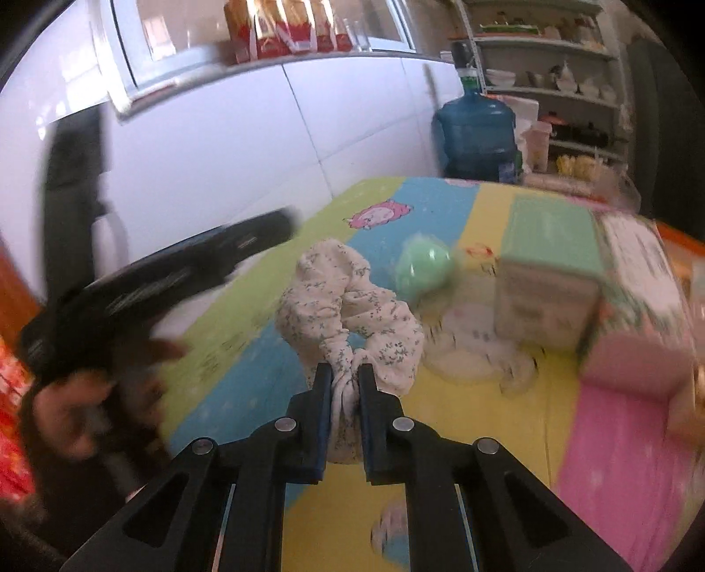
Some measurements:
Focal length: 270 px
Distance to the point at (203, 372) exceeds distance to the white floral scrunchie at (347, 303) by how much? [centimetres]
9.5 cm
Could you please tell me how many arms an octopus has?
An octopus has eight arms.
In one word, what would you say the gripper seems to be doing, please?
Grasping
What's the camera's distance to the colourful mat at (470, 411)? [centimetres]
13.5 cm
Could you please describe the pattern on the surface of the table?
It has wide stripes in colours such as green, blue, yellow and pink, with cartoon drawings on it.
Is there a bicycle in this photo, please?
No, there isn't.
